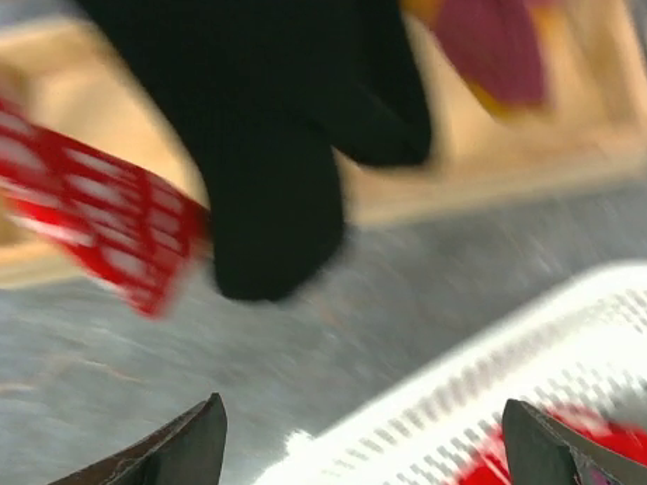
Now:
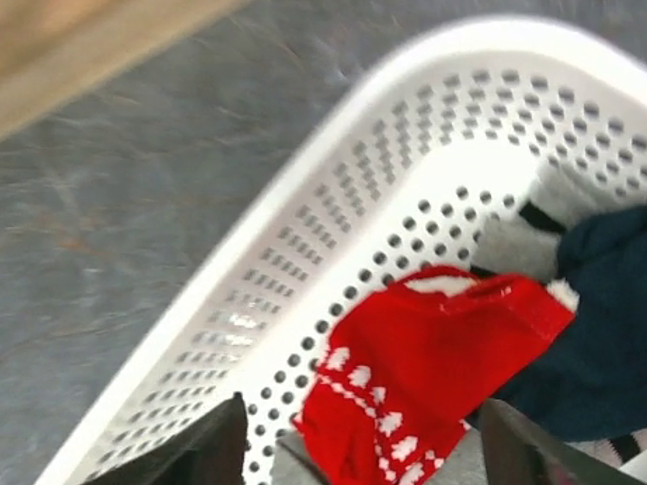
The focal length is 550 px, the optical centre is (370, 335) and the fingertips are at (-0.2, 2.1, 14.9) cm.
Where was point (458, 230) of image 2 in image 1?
[601, 390]
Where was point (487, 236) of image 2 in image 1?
[626, 406]
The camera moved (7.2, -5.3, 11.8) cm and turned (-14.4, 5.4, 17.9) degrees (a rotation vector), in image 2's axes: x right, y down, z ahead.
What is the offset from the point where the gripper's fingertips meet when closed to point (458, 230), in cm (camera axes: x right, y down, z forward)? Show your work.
Same point in image 1: (601, 390)
Lens distortion: small
With the camera's turn undone = (601, 390) rotated by (14.4, -5.4, -17.9) degrees = (531, 188)
Shift in x = 531 - 458 = 73 px
Pixels from centre = 531 - 370 = 161 px
Depth = (focal length * move right - pixels from centre * move ahead) / shift = (550 * 7.2 - 161 * 11.8) / 73 = (3960 - 1899.8) / 73 = 2060.2 / 73 = 28.2 cm
Right of the camera = (x - centre x) * depth / focal length = (458 - 370) * 28.2 / 550 = 4.5 cm
Down from the camera = (y - centre y) * depth / focal length = (230 - 335) * 28.2 / 550 = -5.4 cm
Offset = (right, down, depth) - fingertips = (4.5, -5.4, 28.2) - (-0.2, 2.1, 14.9) = (4.7, -7.5, 13.3) cm
Between the fingers? no
